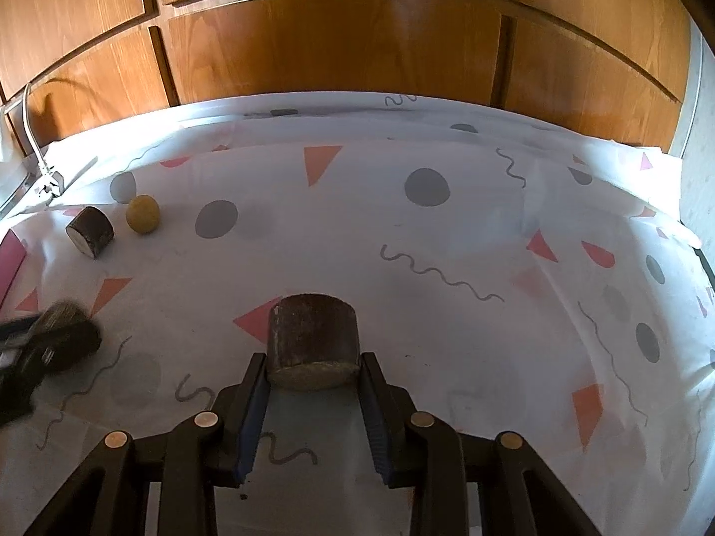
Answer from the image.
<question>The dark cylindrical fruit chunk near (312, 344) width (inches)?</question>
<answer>About 1.4 inches</answer>
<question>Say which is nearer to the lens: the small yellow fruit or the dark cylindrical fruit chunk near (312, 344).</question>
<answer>The dark cylindrical fruit chunk</answer>
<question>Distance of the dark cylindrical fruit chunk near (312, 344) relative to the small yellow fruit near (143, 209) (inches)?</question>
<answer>About 6.1 inches</answer>
